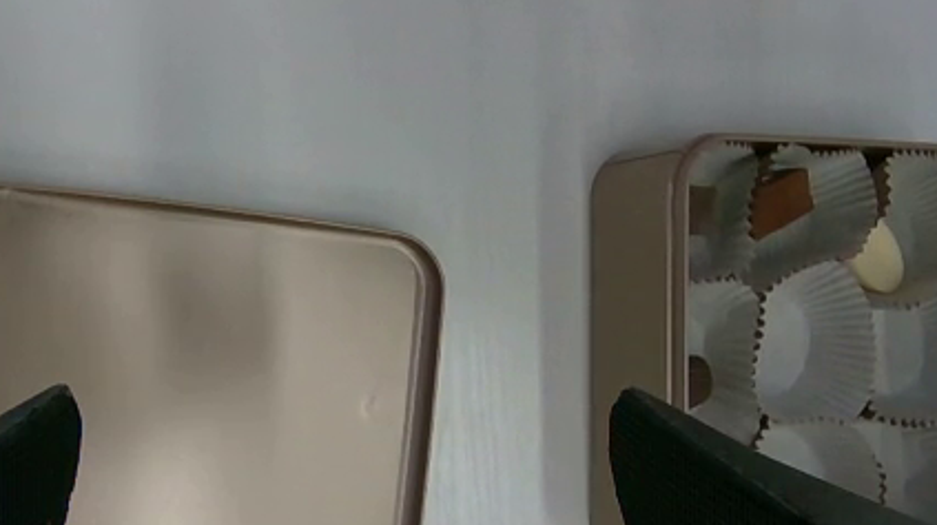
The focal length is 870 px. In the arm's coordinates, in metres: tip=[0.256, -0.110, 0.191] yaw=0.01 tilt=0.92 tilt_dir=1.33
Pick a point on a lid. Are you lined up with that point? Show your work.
Lid: at (173, 446)
Where the gripper would land if lowered straight down: (199, 359)
Error right in the image ≈ -0.008 m
Error up in the image ≈ -0.031 m
Image right, in the arm's axes = (cos(yaw), sin(yaw)) = (cos(0.01), sin(0.01)) = (1.000, 0.010)
Image up, in the arm's axes = (-sin(yaw), cos(yaw)) = (-0.010, 1.000)
Move = error right * image right + error up * image up = -0.008 * (1.000, 0.010) + (-0.031) * (-0.010, 1.000) = (-0.008, -0.031) m
Goal = tip + move = (0.256, -0.110) + (-0.008, -0.031) = (0.248, -0.141) m
Length of the move = sqrt((-0.008)^2 + (-0.031)^2) = 0.032 m
Lined up (within 0.02 m)? 0.032 >= 0.02, so no
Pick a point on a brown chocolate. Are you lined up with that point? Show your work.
Brown chocolate: at (778, 202)
Where the gripper would land if lowered straight down: (199, 359)
Error right in the image ≈ 0.247 m
Error up in the image ≈ 0.064 m
Image right, in the arm's axes = (cos(yaw), sin(yaw)) = (cos(0.01), sin(0.01)) = (1.000, 0.010)
Image up, in the arm's axes = (-sin(yaw), cos(yaw)) = (-0.010, 1.000)
Move = error right * image right + error up * image up = 0.247 * (1.000, 0.010) + 0.064 * (-0.010, 1.000) = (0.246, 0.066) m
Goal = tip + move = (0.256, -0.110) + (0.246, 0.066) = (0.502, -0.044) m
Length of the move = sqrt(0.246^2 + 0.066^2) = 0.255 m
Lined up (within 0.02 m)? 0.255 >= 0.02, so no
